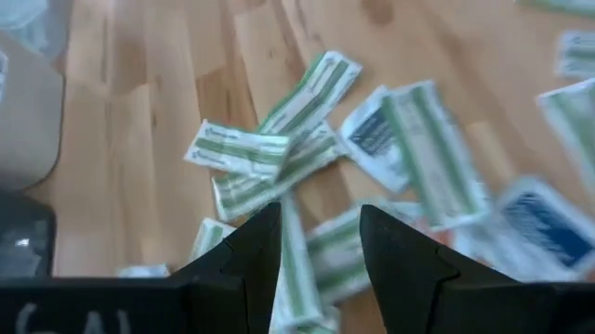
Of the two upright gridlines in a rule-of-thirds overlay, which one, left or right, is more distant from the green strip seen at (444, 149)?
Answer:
left
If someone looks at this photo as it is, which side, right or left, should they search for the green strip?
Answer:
right
